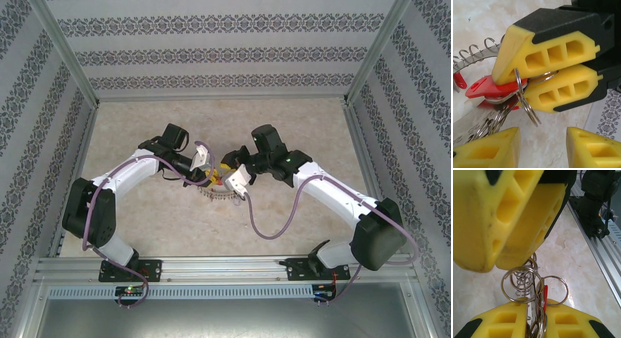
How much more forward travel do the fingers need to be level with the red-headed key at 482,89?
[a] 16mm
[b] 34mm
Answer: [a] 16mm
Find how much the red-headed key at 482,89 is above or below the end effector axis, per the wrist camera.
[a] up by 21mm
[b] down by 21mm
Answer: [a] up by 21mm
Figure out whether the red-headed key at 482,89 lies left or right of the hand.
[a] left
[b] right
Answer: [a] left
